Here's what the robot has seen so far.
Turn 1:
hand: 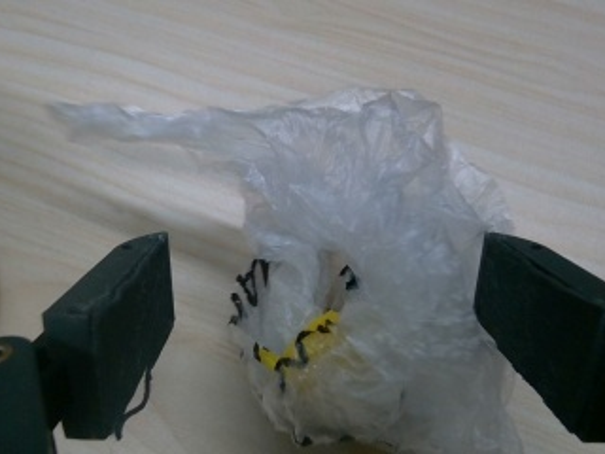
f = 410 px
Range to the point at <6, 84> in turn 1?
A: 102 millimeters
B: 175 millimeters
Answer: B: 175 millimeters
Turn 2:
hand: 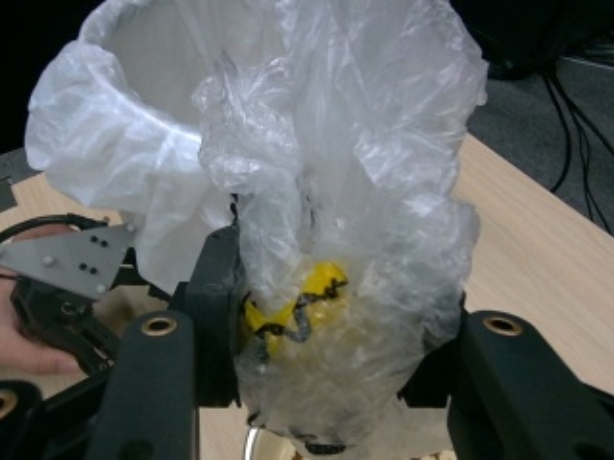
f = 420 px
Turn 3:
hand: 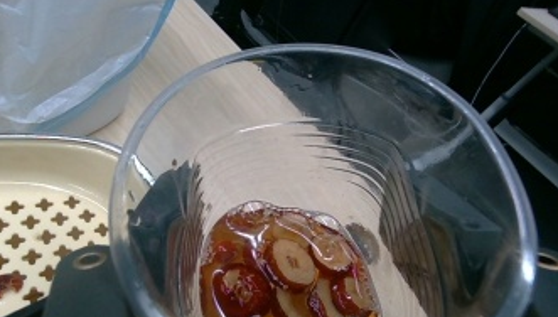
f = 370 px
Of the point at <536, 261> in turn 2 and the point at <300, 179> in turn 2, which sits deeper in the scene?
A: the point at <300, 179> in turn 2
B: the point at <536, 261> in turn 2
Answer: B: the point at <536, 261> in turn 2
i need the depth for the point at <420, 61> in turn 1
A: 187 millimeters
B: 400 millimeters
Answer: A: 187 millimeters
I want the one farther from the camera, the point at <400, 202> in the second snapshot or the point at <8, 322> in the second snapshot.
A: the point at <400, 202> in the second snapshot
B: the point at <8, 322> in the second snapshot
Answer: B: the point at <8, 322> in the second snapshot
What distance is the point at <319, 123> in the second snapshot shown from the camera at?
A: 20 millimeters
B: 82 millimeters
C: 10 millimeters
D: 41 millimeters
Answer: B: 82 millimeters
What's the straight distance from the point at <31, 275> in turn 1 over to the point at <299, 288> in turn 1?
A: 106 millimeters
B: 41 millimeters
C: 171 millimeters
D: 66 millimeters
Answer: A: 106 millimeters
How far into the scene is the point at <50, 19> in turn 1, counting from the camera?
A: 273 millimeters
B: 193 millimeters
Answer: B: 193 millimeters
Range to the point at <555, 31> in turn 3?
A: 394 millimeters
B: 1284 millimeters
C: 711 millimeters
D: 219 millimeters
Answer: B: 1284 millimeters
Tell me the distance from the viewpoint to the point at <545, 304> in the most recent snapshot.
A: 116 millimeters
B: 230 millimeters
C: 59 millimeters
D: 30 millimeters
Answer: C: 59 millimeters
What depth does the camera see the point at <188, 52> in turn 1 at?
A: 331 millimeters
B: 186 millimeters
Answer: B: 186 millimeters
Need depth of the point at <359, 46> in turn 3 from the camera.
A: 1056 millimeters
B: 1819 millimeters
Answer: B: 1819 millimeters
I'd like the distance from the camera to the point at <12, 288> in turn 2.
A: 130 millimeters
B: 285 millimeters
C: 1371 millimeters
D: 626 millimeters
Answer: B: 285 millimeters
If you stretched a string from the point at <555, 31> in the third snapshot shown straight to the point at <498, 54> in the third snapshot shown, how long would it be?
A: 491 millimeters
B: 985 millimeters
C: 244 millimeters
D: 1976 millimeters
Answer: A: 491 millimeters
